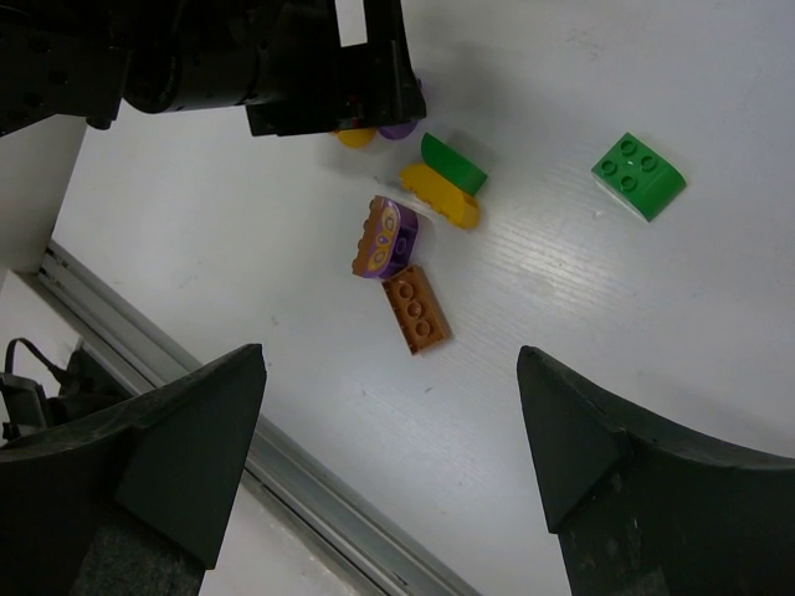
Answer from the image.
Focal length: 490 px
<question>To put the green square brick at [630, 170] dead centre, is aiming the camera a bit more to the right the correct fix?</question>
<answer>yes</answer>
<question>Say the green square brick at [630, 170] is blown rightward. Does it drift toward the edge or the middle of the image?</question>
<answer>the edge</answer>
